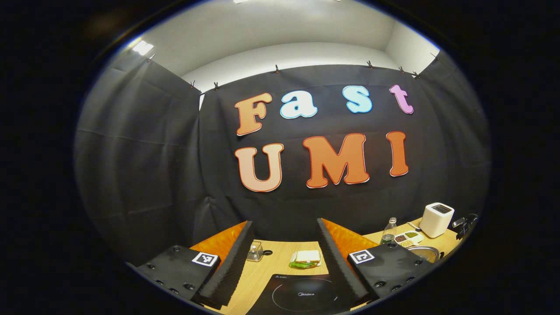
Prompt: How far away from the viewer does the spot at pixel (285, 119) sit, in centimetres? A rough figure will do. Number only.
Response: 70

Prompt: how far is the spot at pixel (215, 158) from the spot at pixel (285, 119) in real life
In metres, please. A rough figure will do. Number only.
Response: 0.48

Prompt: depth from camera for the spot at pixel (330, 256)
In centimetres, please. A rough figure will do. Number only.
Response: 7

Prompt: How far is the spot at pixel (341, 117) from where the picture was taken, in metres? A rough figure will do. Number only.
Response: 0.62

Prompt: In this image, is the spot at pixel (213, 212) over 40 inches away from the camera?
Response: no

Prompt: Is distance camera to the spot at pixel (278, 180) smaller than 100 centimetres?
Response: yes

